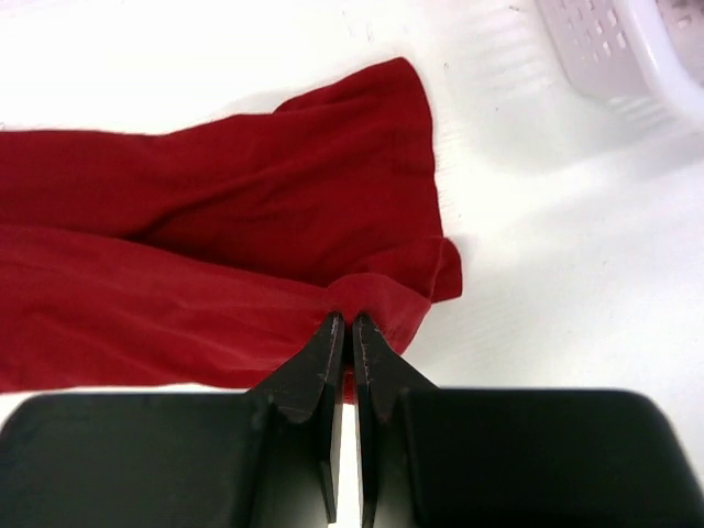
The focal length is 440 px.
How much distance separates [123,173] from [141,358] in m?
0.105

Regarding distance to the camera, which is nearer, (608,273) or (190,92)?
(190,92)

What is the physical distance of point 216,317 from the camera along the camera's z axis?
244 mm

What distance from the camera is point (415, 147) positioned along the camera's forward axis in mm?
250

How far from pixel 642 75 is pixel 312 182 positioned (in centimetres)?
16.0

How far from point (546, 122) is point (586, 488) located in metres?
0.272

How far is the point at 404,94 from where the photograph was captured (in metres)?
0.246

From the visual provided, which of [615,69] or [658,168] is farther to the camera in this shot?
[658,168]

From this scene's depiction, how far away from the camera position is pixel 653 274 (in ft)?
0.906

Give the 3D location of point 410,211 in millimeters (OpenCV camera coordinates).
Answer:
(37, -30, 254)

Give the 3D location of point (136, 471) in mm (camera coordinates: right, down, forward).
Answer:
(-15, 15, 30)

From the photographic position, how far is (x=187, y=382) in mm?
252

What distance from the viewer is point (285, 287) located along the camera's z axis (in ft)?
0.802

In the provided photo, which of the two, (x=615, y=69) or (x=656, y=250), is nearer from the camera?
(x=615, y=69)

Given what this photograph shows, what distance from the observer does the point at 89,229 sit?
24.1 cm

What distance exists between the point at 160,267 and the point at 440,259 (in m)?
0.159

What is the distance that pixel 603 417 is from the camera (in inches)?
1.26

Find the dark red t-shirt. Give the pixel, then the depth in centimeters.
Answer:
(221, 220), 25.0 centimeters
